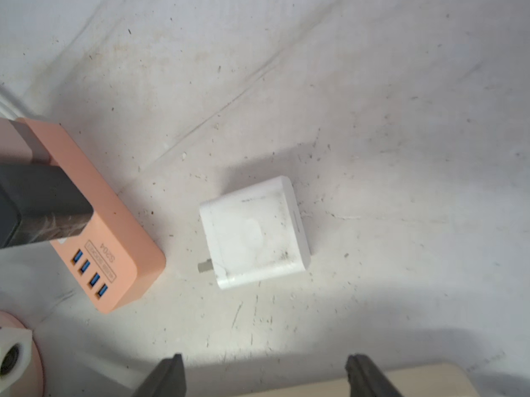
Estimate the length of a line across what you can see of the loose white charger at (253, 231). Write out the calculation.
True span ≈ 5.2 cm
Opposite edges: (243, 189), (266, 279)
Span in the image = sqrt((266 - 243)^2 + (279 - 189)^2) = 93 px
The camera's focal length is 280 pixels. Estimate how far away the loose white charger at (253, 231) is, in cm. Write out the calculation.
Distance = focal length * true span / span in the image = 280 * 5.2 / 93 = 15.7 cm
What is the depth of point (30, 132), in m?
0.214
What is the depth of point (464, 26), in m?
0.161
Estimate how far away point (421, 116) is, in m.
0.168
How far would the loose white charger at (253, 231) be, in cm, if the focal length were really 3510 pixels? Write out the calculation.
Distance = focal length * true span / span in the image = 3510 * 5.2 / 93 = 196.3 cm
